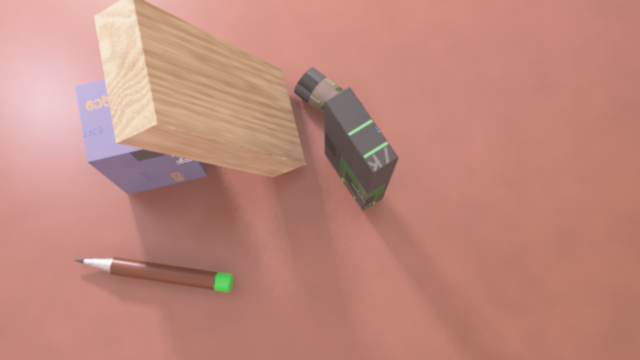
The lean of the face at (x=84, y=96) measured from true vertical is 90°.
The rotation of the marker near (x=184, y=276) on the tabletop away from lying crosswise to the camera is 8°.
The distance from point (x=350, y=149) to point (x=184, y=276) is 16 cm.
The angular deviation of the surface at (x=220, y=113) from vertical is 29°.
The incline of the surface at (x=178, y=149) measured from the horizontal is 90°.
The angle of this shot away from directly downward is 15°.
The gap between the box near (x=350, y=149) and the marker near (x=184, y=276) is 11 cm.
